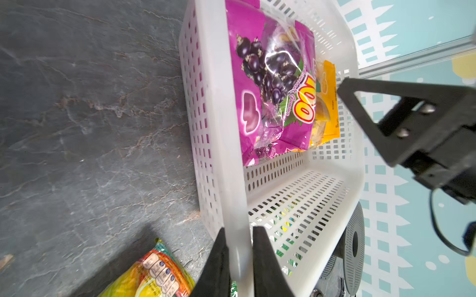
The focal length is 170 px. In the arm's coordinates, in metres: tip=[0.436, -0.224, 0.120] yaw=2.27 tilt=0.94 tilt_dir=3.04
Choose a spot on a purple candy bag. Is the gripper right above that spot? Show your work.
Purple candy bag: pixel (271, 45)
Spot straight below the gripper: (169, 207)
Offset right in the image ~ 0.047 m
Offset up in the image ~ 0.140 m
Image right, in the arm's axes = (cos(yaw), sin(yaw)) = (cos(2.27), sin(2.27)) = (-0.644, 0.765)
Image up, in the arm's axes = (-sin(yaw), cos(yaw)) = (-0.765, -0.644)
Move = offset right * image right + offset up * image up = 0.047 * (-0.644, 0.765) + 0.140 * (-0.765, -0.644) = (-0.137, -0.054) m
New position = tip + move = (0.436, -0.224) + (-0.137, -0.054) = (0.299, -0.278) m
Length of the move = sqrt((-0.137)**2 + (-0.054)**2) = 0.147 m
Lined up (within 0.02 m)? 0.147 >= 0.02, so no
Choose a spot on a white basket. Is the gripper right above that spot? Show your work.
White basket: pixel (306, 187)
Spot straight below the gripper: (169, 207)
Offset right in the image ~ 0.210 m
Offset up in the image ~ 0.005 m
Image right, in the arm's axes = (cos(yaw), sin(yaw)) = (cos(2.27), sin(2.27)) = (-0.644, 0.765)
Image up, in the arm's axes = (-sin(yaw), cos(yaw)) = (-0.765, -0.644)
Move = offset right * image right + offset up * image up = 0.210 * (-0.644, 0.765) + 0.005 * (-0.765, -0.644) = (-0.139, 0.157) m
New position = tip + move = (0.436, -0.224) + (-0.139, 0.157) = (0.297, -0.067) m
Length of the move = sqrt((-0.139)**2 + 0.157**2) = 0.210 m
Lined up (within 0.02 m)? 0.210 >= 0.02, so no
